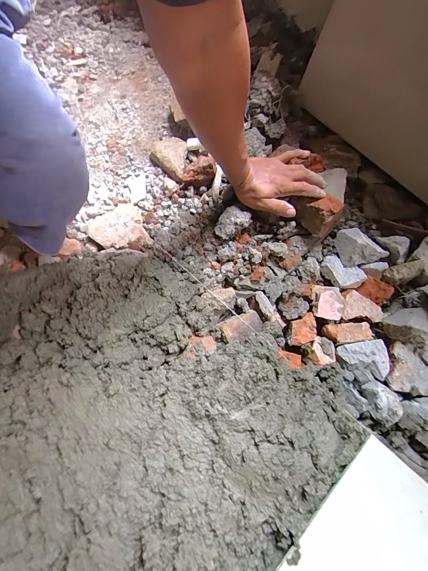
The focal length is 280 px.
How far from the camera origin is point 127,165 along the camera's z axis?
1.814 feet

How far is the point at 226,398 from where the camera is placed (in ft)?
1.283

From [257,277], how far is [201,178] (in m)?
0.207

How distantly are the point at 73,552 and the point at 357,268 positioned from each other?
1.842 feet

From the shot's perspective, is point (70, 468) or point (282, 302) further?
point (282, 302)

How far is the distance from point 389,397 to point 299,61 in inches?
25.85

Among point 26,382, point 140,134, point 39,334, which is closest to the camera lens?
point 26,382

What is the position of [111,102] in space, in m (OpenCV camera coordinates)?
(-0.211, -0.375, 0.579)

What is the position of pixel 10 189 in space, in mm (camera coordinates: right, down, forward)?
(-200, -94, 277)

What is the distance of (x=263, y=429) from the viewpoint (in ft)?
1.240

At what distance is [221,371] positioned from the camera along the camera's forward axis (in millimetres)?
406

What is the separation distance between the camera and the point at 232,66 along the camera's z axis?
274 mm

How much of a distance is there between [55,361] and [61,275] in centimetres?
13.4

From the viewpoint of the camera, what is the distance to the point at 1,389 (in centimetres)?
36.8

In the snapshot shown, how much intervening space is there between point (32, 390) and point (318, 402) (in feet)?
1.299

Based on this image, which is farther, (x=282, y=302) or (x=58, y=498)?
(x=282, y=302)

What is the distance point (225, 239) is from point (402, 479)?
42.4 cm

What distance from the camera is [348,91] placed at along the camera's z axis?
1.646ft

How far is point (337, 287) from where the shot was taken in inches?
18.74

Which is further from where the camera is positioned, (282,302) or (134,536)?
(282,302)

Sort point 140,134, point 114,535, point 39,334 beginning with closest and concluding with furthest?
point 114,535
point 39,334
point 140,134

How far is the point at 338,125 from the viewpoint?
556 mm

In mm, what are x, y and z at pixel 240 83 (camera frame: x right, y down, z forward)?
(28, -211, 295)
